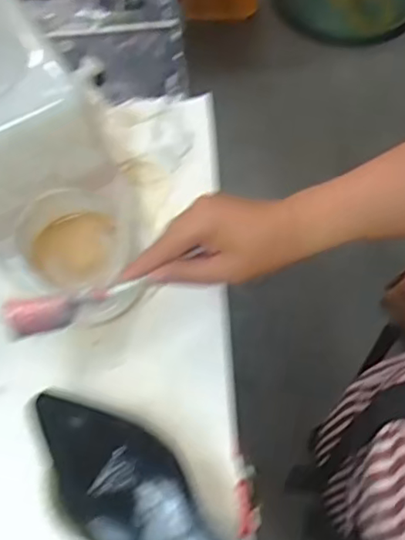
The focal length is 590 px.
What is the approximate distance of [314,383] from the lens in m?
1.202

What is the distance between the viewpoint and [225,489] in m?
0.484

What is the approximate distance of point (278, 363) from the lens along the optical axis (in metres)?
1.206

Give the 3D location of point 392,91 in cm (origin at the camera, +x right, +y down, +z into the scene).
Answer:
(57.8, -54.3, 170.7)

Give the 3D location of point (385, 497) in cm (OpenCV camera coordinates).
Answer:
(11.0, 13.5, 35.5)

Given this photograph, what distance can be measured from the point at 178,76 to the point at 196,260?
324 mm

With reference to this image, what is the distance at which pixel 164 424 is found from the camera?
0.513 metres

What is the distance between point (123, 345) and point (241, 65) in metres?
1.481

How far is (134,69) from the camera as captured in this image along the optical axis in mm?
713

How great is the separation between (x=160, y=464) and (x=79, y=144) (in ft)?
0.846

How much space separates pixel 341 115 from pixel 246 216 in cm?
139.0

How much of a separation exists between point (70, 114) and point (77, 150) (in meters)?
0.034

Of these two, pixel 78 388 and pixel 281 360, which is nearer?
pixel 78 388

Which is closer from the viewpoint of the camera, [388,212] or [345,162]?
[388,212]

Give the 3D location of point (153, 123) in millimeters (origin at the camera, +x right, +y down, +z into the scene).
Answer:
(-49, -154, 615)

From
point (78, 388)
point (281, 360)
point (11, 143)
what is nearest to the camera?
point (11, 143)

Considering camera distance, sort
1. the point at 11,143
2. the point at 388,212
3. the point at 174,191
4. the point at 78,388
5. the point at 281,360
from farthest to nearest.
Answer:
1. the point at 281,360
2. the point at 174,191
3. the point at 78,388
4. the point at 11,143
5. the point at 388,212

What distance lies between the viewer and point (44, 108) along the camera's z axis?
464 mm

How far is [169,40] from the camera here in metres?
0.701

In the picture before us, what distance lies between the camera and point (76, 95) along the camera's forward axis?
481 millimetres

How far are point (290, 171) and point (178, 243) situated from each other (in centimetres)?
139.6

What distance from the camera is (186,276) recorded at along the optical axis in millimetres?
435
